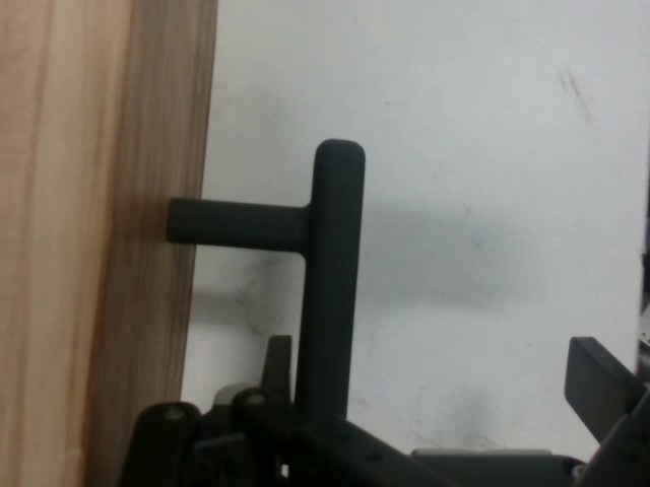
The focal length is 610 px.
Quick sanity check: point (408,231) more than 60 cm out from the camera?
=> no
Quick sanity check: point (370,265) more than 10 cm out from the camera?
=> yes
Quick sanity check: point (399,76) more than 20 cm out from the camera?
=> yes
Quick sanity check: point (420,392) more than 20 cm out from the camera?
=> yes
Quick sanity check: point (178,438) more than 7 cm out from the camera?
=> yes
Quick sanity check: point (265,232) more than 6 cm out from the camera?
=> yes
